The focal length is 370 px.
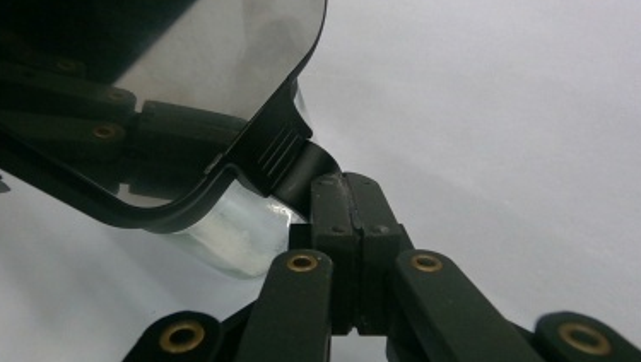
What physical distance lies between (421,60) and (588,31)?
84mm

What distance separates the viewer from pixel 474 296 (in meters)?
0.061

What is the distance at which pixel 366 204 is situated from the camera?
0.087 metres

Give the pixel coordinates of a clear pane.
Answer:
(207,58)

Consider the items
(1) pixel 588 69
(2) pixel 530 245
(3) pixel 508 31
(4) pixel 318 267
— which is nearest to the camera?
(4) pixel 318 267

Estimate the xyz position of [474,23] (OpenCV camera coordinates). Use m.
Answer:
(0.087, -0.090, 0.213)

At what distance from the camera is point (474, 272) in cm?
15.0

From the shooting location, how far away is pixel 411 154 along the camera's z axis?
7.14 inches

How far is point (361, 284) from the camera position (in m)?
0.077

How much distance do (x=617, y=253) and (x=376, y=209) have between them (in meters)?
0.117

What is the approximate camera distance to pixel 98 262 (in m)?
0.189

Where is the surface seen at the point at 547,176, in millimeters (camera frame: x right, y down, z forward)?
(98, -2, 162)

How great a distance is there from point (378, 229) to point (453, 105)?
0.134m

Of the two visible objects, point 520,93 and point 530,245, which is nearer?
point 530,245

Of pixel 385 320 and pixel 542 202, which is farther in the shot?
pixel 542 202

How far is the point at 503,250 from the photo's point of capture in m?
0.152

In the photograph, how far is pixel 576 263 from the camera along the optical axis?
144 millimetres

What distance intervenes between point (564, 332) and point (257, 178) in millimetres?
74
